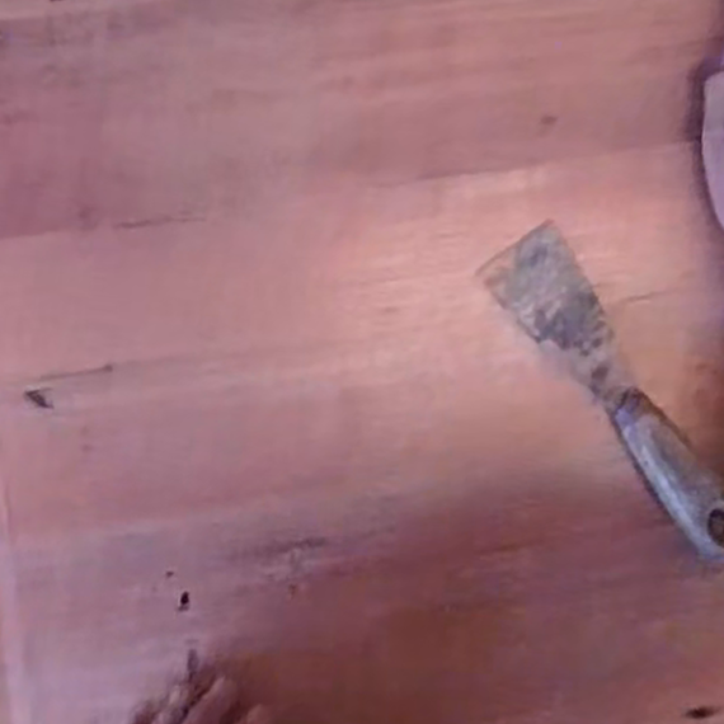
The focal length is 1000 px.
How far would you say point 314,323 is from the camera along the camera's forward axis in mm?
493

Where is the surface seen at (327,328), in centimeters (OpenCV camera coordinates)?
(-1.7, -1.6, 49.2)

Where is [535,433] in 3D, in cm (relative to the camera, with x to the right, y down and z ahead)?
(8.5, 3.5, 48.9)

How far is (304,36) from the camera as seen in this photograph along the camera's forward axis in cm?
50.9

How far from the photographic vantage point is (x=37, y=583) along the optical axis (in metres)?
0.479

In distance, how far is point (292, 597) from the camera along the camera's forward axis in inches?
18.89

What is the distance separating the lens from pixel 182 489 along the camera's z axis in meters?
0.486

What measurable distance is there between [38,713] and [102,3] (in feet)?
1.142

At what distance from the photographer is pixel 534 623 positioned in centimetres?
48.9

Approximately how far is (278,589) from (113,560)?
80mm

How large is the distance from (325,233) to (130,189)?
0.100 m

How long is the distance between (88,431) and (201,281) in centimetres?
9.1

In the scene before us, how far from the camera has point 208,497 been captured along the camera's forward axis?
0.484 m

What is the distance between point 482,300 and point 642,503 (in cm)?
12.7

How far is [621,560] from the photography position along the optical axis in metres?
0.490

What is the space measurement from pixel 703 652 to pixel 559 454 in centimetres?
12.0

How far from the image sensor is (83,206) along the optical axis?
499 mm

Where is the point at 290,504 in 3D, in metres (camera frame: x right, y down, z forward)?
(-0.034, 0.069, 0.484)
